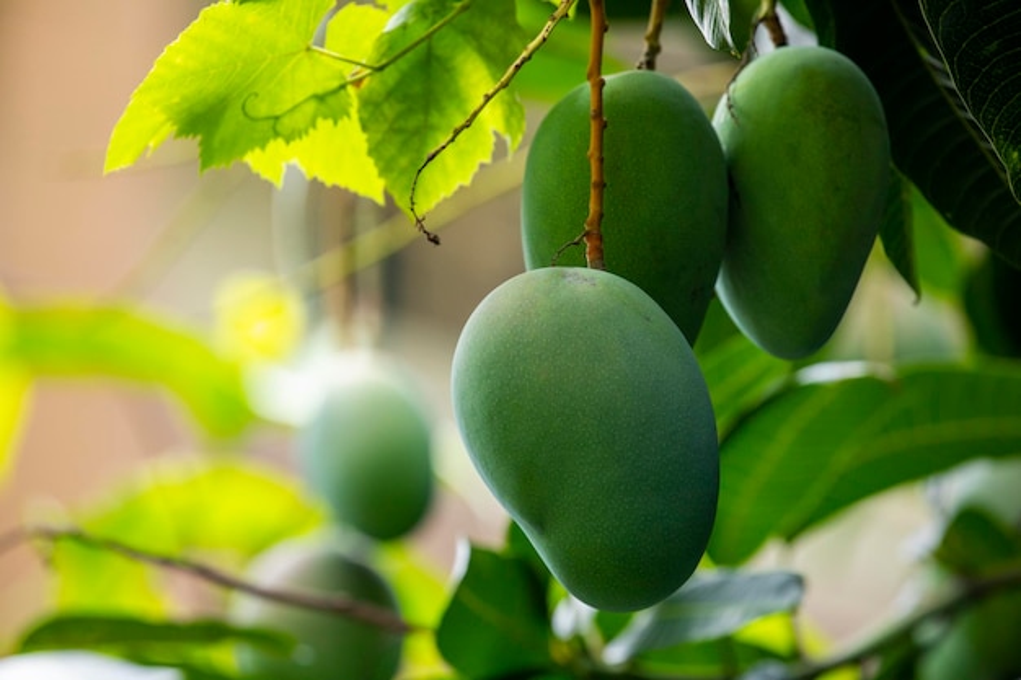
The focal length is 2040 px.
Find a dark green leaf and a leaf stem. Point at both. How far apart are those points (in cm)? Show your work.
Dark green leaf: pixel (139, 633), depth ≈ 97.3 cm
Leaf stem: pixel (219, 576), depth ≈ 86.8 cm
Gap in the image plane ≈ 6.6 cm
Depth gap = 97.3 - 86.8 = 10.5 cm
Total distance = sqrt(gap in the image plane^2 + depth gap^2) = sqrt(6.6^2 + 10.5^2) = 12.4 cm
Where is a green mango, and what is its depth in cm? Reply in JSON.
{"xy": [589, 431], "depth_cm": 61.8}
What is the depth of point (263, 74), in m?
0.69
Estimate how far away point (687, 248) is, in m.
0.67
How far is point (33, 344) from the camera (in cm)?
143.5
